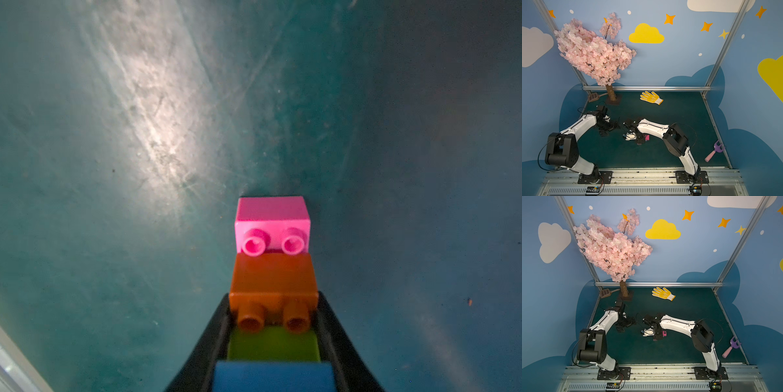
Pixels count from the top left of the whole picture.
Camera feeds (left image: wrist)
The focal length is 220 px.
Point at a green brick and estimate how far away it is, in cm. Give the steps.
Position in the image: (272, 345)
Edge pixels: (229, 343), (318, 343)
Size in pixels = 318 − 229 = 89 px
Actual size ≈ 3.0 cm
Depth = focal length × actual size ÷ size in pixels = 220 × 3.0 ÷ 89 = 7.4 cm
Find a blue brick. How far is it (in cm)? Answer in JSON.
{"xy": [272, 377], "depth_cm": 5.7}
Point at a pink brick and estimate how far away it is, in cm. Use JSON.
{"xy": [272, 221], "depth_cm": 8.9}
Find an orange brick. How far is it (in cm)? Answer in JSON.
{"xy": [273, 281], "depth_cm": 8.0}
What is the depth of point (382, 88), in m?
0.088
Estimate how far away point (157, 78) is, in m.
0.083
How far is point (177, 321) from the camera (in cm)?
14.3
